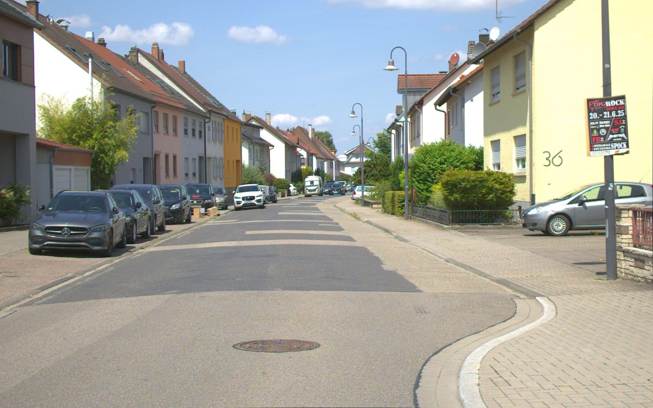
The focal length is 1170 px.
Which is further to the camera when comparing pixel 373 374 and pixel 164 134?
pixel 164 134

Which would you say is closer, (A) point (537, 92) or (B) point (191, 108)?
(A) point (537, 92)

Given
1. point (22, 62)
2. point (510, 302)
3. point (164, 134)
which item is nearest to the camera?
point (510, 302)

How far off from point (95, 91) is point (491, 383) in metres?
51.7

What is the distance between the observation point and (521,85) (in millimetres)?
41887

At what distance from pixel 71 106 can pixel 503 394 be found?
52.2 metres

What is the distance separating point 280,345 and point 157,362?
1566mm

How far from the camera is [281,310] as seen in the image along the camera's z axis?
14.2 metres

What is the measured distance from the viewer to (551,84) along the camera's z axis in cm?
3759

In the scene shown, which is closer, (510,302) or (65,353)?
(65,353)

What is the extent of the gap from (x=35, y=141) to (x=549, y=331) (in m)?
36.8

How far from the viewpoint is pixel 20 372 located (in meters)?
9.89

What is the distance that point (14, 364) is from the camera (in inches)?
410

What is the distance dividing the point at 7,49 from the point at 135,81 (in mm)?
23950

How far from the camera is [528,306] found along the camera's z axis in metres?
14.8

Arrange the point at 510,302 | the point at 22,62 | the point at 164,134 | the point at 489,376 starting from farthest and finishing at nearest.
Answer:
the point at 164,134
the point at 22,62
the point at 510,302
the point at 489,376

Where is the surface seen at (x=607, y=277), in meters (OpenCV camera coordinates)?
(4.54, 1.23, 18.67)

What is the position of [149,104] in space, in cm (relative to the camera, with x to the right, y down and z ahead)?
(-998, -541, 6652)

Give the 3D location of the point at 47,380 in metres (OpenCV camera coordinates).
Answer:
(-2.23, 1.44, 9.38)

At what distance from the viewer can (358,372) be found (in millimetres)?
9632

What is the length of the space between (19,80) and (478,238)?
67.6 feet

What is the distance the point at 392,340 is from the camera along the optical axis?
11454mm

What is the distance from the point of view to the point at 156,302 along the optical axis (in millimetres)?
15397
